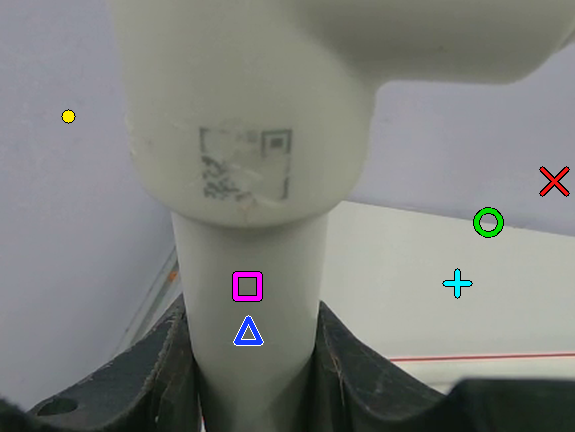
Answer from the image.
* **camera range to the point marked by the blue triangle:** 98 mm.
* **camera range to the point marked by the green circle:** 609 mm.
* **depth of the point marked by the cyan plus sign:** 531 mm.
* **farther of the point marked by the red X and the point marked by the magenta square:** The point marked by the red X.
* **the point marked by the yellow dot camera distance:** 383 mm.
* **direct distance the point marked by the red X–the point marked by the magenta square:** 549 mm.
